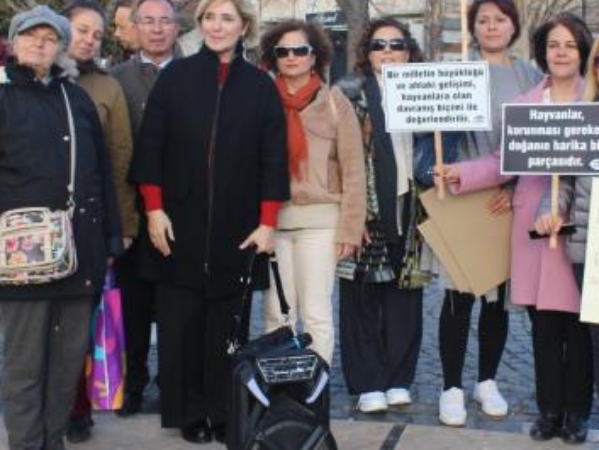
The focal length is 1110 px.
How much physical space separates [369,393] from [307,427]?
1.44 metres

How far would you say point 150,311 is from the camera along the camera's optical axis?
20.0 ft

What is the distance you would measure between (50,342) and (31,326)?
151 millimetres

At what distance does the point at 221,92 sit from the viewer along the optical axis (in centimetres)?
529

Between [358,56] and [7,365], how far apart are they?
95.0 inches

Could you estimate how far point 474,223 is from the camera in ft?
18.5

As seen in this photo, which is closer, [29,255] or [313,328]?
[29,255]

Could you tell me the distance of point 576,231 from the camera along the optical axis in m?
5.09

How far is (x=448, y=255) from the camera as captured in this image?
561 centimetres

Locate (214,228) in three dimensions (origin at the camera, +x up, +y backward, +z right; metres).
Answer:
(-0.01, -5.28, -0.40)

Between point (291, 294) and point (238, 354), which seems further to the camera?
point (291, 294)

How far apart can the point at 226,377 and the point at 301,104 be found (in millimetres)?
1404

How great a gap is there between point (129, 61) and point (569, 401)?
2943 mm

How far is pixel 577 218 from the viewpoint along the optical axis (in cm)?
510

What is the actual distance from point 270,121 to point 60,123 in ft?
3.33

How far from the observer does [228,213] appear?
17.4 ft

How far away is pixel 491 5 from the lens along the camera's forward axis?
226 inches

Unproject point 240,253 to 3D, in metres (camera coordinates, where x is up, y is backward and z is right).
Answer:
(-0.14, -5.35, -0.28)

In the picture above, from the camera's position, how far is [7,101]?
4.78 metres

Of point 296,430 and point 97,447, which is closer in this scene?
point 296,430

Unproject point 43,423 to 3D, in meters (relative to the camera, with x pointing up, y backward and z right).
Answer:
(-0.87, -5.07, -1.12)
